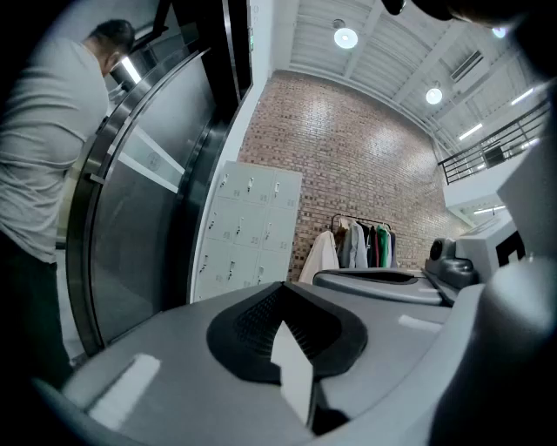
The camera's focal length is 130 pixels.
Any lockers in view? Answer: Yes
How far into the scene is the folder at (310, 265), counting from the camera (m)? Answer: Not in view
